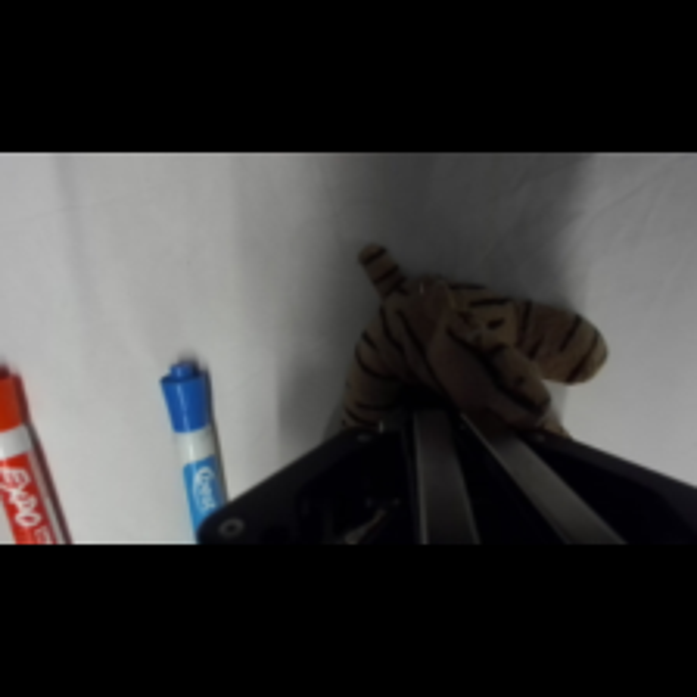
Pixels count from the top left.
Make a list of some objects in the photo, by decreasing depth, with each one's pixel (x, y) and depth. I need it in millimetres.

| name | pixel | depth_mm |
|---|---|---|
| red marker | [29, 511] | 182 |
| blue marker | [185, 393] | 164 |

